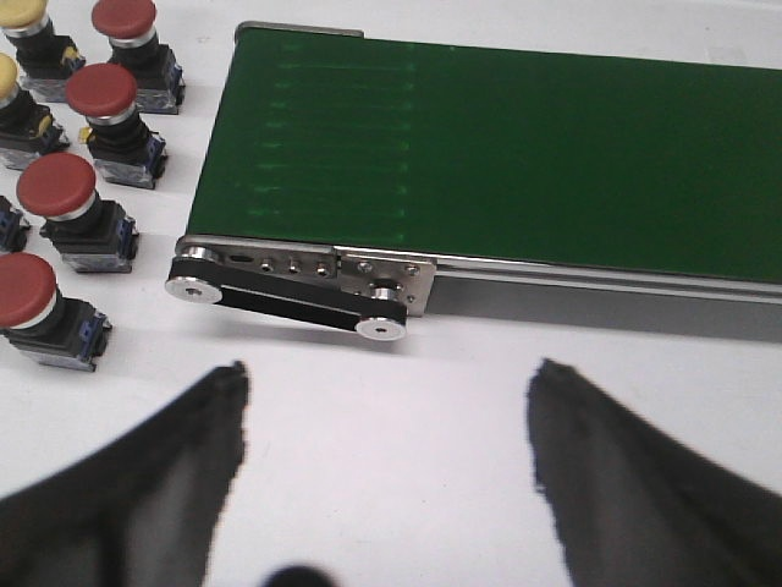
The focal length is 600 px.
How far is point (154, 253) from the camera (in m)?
0.374
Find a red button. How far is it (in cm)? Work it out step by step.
Position in the image: (28, 284)
Opposite edges: (28, 253), (28, 321)
Apparent span = 321 - 253 = 68 px
Physical span ≈ 3.3 cm
Depth = focal length * physical span / apparent span = 600 * 3.3 / 68 = 29.1 cm
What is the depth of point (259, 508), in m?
0.308
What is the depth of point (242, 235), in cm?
30.1
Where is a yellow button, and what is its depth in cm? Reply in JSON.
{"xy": [9, 72], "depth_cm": 34.0}
